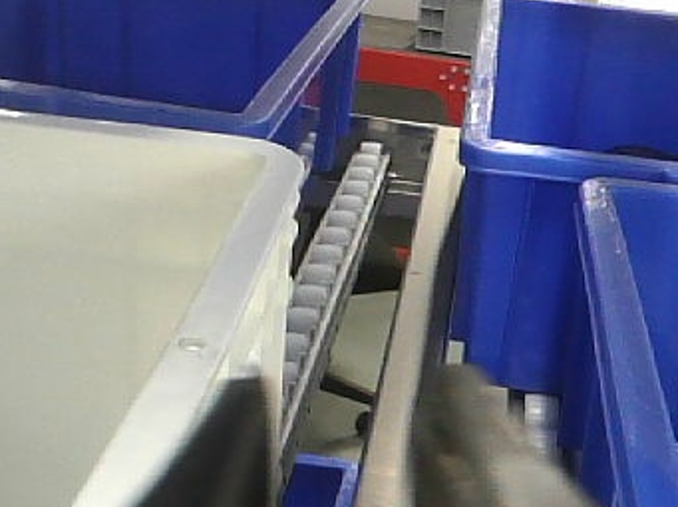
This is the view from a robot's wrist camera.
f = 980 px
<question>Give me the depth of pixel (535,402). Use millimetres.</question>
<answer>607 mm</answer>
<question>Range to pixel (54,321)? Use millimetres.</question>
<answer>412 mm</answer>
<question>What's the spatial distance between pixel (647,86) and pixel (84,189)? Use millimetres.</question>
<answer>671 mm</answer>
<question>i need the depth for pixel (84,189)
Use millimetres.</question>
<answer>387 mm</answer>
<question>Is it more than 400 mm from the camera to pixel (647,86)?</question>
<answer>yes</answer>
